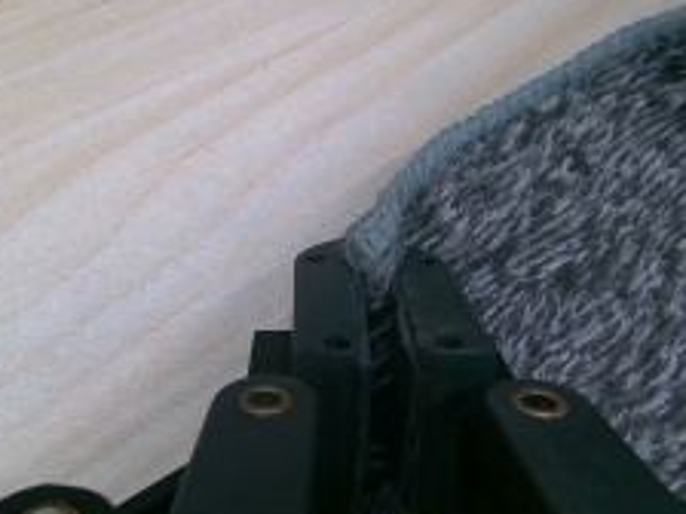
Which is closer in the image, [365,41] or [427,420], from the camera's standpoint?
[427,420]

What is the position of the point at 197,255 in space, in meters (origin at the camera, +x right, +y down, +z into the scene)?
(-0.026, 0.000, 0.119)

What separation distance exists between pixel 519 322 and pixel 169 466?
0.059 meters

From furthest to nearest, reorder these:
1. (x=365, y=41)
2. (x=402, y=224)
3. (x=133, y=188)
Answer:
1. (x=365, y=41)
2. (x=133, y=188)
3. (x=402, y=224)

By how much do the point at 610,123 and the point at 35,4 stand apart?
0.389 ft

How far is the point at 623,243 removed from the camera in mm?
114

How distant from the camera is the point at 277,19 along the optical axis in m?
0.147

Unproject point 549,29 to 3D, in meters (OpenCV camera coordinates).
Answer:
(0.049, -0.054, 0.160)

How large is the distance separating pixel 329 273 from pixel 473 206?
31 millimetres

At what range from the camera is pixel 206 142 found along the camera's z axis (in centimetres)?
13.0

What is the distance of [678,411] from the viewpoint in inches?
3.98

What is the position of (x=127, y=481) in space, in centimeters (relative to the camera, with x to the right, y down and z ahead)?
(-3.3, 3.5, 10.0)

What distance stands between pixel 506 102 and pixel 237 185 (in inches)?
2.01

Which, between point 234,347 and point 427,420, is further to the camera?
point 234,347

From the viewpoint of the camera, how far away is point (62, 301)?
0.364ft

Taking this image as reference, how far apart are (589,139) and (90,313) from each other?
9.2 cm

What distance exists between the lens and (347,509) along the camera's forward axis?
7.8cm

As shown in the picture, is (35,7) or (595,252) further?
(35,7)

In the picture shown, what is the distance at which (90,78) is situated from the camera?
13.2cm

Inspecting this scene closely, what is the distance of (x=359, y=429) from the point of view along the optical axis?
0.079 metres

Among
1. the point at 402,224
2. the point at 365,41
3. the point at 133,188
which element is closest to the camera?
the point at 402,224

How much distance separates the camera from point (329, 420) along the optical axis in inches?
3.06
